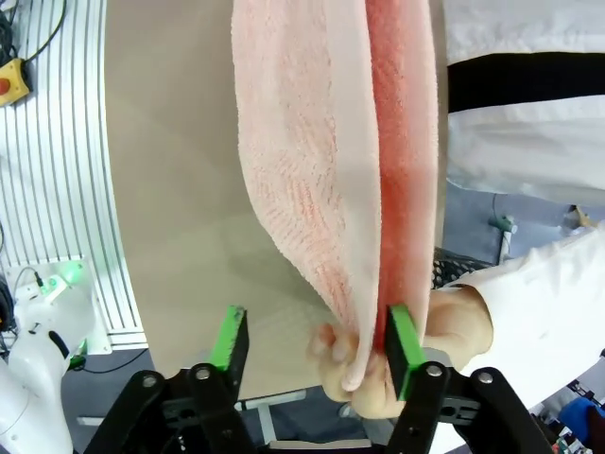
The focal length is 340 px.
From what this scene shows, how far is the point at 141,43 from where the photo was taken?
43.1 centimetres

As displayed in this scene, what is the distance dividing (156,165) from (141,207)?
0.072 m

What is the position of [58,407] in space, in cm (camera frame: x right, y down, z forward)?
(-40.7, 28.7, 40.7)

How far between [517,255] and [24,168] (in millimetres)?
2461

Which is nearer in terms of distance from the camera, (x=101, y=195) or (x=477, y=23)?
(x=477, y=23)

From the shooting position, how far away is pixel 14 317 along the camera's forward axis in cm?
54.3

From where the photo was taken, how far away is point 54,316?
0.521 m

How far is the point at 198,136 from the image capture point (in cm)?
49.7

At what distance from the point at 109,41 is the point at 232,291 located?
0.473 metres

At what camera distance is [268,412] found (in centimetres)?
173.2

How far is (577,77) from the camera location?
12.57 inches

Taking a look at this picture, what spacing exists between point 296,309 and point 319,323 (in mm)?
59

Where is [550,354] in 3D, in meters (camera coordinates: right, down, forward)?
(0.899, 0.439, 0.963)

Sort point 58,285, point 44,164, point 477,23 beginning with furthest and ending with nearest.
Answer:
1. point 58,285
2. point 44,164
3. point 477,23

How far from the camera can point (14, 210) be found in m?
0.556

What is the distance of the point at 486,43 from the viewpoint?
1.516 feet

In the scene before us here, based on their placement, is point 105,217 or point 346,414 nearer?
point 105,217
